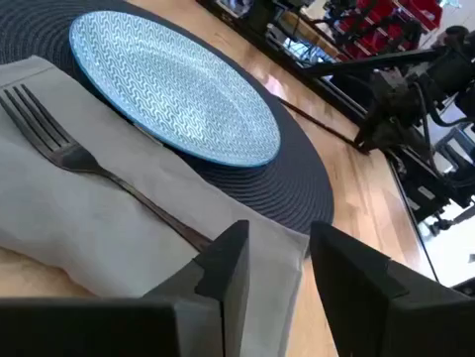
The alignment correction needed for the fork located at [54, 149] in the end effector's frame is 0.128 m to the left and 0.009 m up.
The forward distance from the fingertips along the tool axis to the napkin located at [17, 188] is 0.051 m.
